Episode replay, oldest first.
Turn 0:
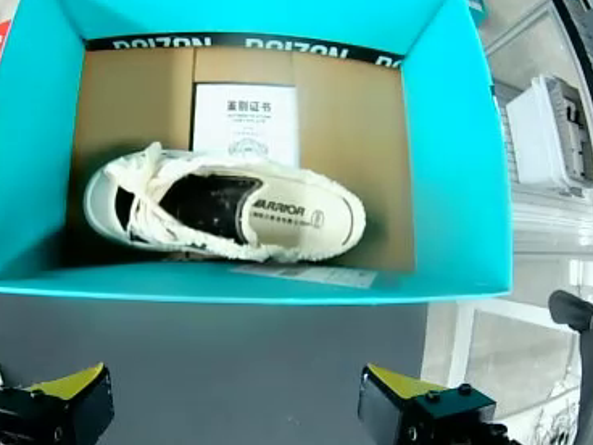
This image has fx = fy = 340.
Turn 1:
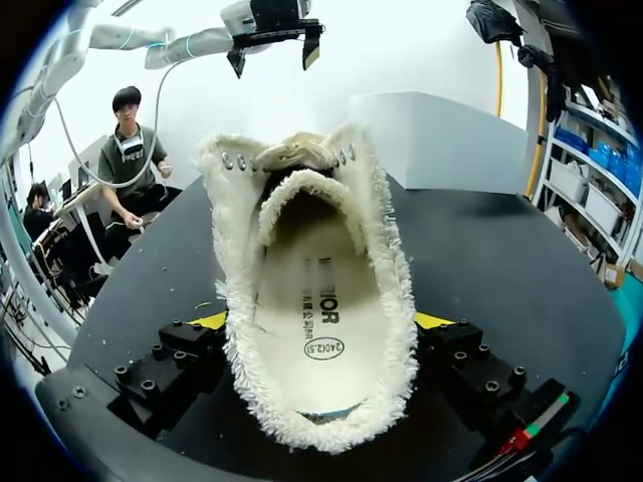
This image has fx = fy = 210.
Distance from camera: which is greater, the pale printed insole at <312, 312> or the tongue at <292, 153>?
the tongue
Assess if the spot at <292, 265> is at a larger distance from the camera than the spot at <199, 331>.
yes
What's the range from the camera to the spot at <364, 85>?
44.6 inches
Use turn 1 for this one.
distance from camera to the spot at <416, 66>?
39.7 inches
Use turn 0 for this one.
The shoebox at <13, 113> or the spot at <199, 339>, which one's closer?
the shoebox at <13, 113>
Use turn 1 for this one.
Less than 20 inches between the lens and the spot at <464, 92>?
no
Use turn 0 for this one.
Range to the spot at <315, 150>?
14.3 inches
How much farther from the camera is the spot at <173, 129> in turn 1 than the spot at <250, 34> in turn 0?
33.2 inches
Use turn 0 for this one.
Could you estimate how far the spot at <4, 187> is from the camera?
7.5 inches
